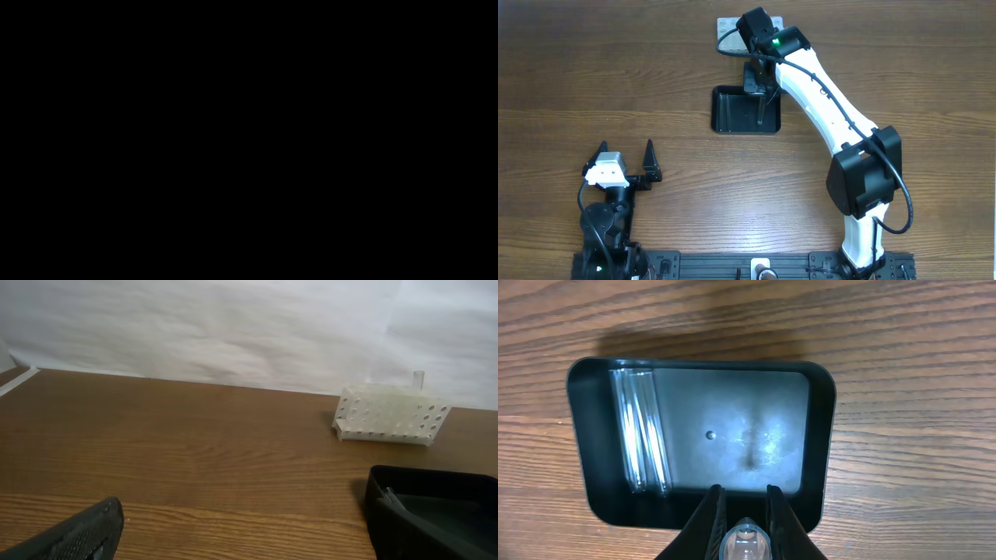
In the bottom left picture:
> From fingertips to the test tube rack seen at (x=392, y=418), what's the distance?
17.6 inches
